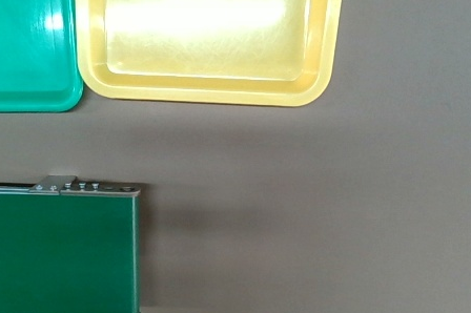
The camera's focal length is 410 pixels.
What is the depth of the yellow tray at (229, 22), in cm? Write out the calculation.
Actual span ~ 26.4 cm
Edges: (77, 23), (336, 23)
Apparent span = 336 - 77 = 259 px
Depth = focal length * actual span / apparent span = 410 * 26.4 / 259 = 41.8 cm
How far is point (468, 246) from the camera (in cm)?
50.5
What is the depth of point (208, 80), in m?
0.448
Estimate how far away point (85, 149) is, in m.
0.479
